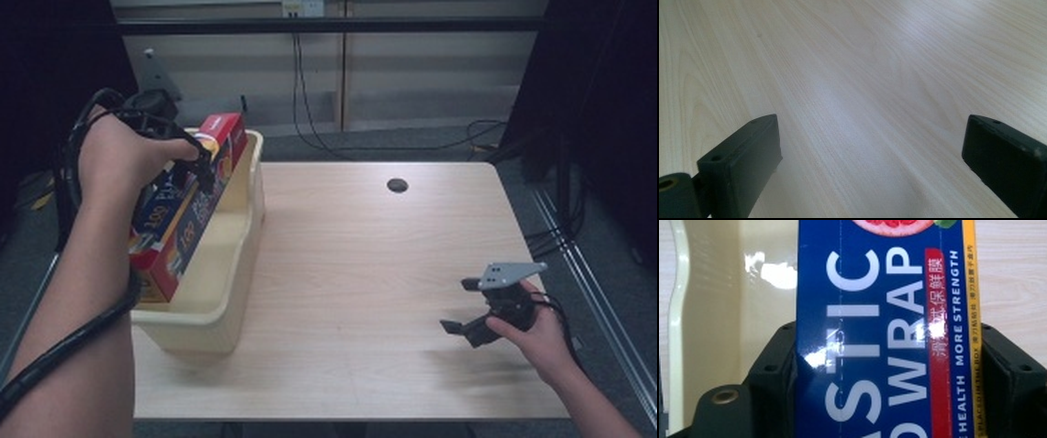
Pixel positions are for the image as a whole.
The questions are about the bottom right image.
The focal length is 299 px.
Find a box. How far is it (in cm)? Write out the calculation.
Location: (886, 329)
Edge pixels: (796, 322), (980, 322)
Size in the image = 980 - 796 = 184 px
Actual size: about 5.3 cm
Depth = focal length * actual size / size in the image = 299 * 5.3 / 184 = 8.6 cm
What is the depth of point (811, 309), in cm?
8.5
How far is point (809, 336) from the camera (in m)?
0.08
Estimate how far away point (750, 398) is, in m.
0.07
